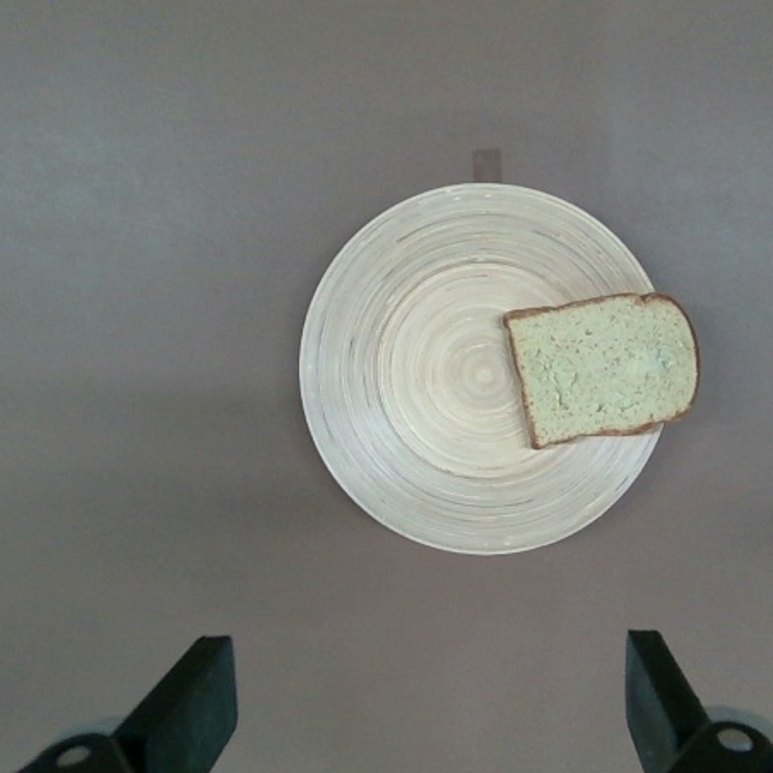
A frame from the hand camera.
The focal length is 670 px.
required lateral move for the plate at <419, 406> = left
TCP to the plate at <419, 406> along tool axis = 407 millimetres
Vertical direction from the gripper axis to the plate at <419, 406> in wrist view = up
